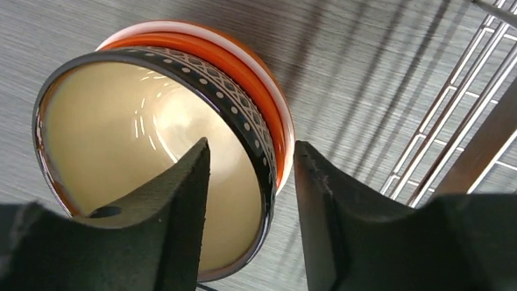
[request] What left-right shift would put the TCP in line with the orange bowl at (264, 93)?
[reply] 0.4cm right
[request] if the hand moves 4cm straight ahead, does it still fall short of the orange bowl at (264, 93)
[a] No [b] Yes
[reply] a
